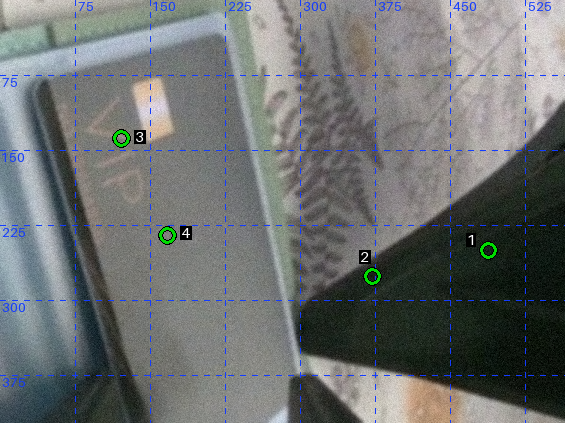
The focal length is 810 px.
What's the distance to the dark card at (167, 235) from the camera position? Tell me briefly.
That's 0.154 meters.
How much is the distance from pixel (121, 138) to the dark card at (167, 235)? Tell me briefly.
Close to 0.021 meters.
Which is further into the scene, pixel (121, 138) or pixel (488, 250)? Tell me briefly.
The more distant is pixel (488, 250).
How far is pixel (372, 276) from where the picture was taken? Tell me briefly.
About 0.199 meters from the camera.
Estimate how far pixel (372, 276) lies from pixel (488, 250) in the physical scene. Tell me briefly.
About 0.028 meters, straight-line.
